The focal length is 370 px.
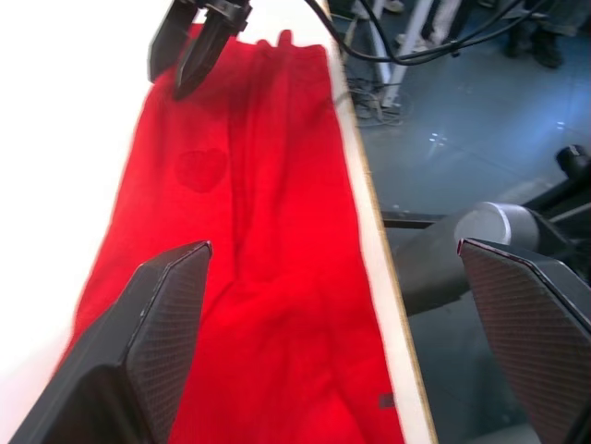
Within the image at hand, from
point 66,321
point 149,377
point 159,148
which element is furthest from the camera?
point 159,148

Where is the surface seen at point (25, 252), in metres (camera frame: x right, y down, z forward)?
(-0.164, 0.019, 0.217)

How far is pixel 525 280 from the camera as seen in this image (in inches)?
2.87

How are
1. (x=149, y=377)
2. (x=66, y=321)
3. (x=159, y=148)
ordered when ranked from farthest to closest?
(x=159, y=148), (x=66, y=321), (x=149, y=377)

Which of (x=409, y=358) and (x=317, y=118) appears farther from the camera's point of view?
(x=317, y=118)

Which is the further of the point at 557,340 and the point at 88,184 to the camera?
the point at 88,184

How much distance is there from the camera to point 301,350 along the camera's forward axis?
0.198 meters

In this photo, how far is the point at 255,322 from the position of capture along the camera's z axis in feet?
0.649

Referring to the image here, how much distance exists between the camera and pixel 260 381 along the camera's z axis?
184mm

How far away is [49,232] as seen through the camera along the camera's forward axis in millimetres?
225

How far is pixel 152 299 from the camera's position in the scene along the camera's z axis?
0.215 feet

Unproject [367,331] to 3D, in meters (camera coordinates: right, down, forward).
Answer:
(0.040, 0.062, 0.204)

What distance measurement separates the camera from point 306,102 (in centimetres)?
31.9

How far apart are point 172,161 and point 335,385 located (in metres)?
0.185

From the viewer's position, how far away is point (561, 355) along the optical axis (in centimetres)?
6.4

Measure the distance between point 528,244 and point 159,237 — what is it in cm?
38.0

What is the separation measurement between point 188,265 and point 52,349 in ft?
0.507

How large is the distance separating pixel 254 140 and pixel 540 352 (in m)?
0.243

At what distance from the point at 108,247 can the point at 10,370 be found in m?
0.076

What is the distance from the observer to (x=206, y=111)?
0.296 metres

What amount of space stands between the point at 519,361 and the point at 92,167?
0.898 ft

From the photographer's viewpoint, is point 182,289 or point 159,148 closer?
point 182,289

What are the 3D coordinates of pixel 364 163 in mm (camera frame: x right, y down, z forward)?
(53, -45, 283)
